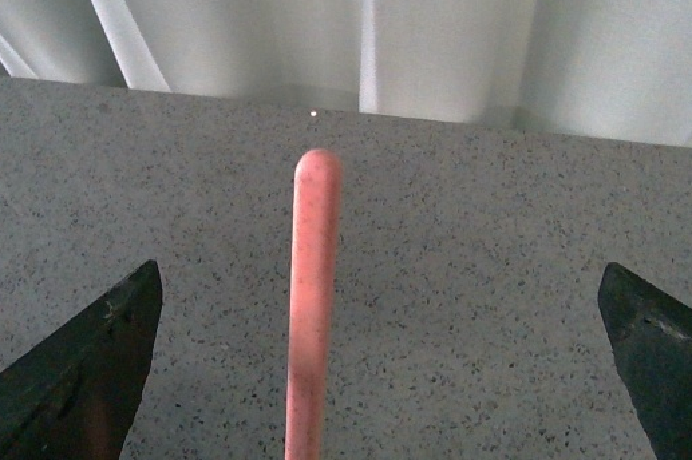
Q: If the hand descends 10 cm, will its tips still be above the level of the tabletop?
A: Yes.
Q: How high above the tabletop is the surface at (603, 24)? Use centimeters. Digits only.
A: 8.0
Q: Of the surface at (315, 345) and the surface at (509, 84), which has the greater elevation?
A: surface at (315, 345)
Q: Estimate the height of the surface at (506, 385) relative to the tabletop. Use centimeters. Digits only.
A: 0.0
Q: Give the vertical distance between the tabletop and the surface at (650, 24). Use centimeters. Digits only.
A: 8.8
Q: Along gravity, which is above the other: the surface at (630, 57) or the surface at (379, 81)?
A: surface at (630, 57)
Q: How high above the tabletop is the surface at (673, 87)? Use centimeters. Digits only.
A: 4.7
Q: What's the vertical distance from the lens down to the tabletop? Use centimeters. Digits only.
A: 27.6
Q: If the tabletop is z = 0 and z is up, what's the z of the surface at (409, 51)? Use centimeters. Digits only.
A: 6.0
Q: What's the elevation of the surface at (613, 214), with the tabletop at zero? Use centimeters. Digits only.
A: 0.0
